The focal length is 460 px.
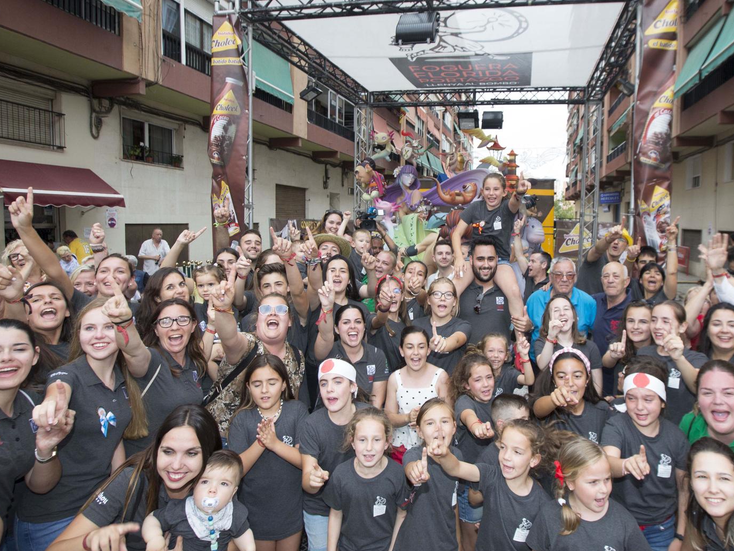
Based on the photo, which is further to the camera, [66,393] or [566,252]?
[566,252]

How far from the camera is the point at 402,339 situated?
332cm

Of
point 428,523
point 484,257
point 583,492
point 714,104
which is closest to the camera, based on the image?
point 583,492

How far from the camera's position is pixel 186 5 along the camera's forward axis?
11547 millimetres

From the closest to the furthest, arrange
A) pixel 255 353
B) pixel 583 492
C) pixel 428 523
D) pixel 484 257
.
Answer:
1. pixel 583 492
2. pixel 428 523
3. pixel 255 353
4. pixel 484 257

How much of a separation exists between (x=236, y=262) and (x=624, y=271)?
3597mm

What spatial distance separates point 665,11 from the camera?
20.3ft

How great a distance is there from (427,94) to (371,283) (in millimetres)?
9881

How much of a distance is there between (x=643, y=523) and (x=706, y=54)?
1117cm

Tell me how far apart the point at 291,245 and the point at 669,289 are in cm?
378

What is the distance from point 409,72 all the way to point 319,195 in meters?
10.3

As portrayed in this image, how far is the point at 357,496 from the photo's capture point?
2.60 metres

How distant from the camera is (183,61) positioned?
11416 mm

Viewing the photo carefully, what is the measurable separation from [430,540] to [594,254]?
3967 millimetres

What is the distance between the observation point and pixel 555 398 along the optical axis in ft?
8.51

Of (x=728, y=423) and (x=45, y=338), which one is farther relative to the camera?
(x=45, y=338)

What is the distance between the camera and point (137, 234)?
11.6m

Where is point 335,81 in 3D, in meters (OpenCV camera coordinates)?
(-0.77, -5.03, 11.86)

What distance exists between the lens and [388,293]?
12.7ft

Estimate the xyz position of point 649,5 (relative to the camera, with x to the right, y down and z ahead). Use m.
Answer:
(4.37, -4.19, 6.35)

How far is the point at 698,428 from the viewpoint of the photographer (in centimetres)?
252

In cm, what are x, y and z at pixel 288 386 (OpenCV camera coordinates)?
(-46, 67, 300)

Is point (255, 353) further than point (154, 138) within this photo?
No
